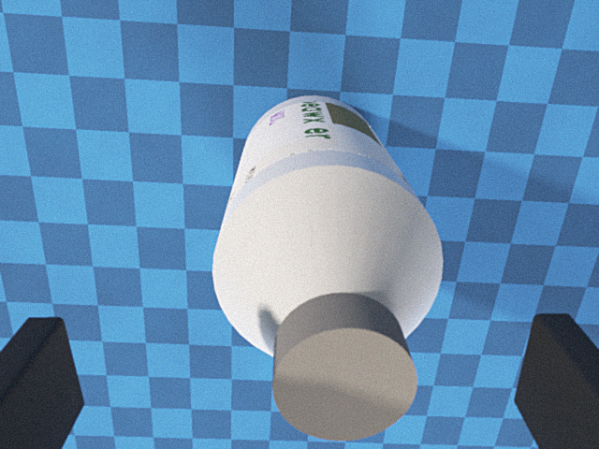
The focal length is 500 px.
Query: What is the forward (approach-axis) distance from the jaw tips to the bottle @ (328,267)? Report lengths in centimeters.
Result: ~2.5 centimeters
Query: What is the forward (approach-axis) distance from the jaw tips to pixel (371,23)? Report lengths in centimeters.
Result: ~15.6 centimeters
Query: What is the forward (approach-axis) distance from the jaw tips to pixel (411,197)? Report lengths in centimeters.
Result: ~4.9 centimeters
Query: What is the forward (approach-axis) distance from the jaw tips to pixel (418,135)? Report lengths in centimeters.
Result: ~15.6 centimeters
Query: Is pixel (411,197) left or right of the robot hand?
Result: right
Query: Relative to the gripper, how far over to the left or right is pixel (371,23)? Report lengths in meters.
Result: 0.032 meters right
